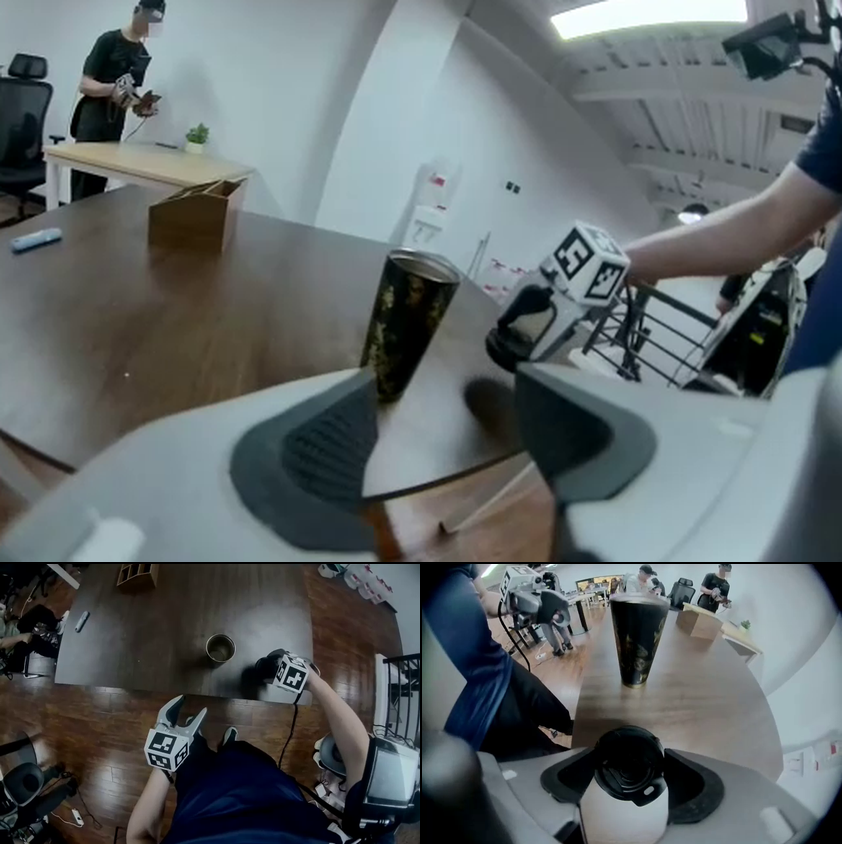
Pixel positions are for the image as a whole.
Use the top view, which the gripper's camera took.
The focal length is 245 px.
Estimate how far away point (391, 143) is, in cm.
174.1
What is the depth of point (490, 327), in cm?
55.8
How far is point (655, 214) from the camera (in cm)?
417.9
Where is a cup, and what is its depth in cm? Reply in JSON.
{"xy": [407, 320], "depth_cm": 23.5}
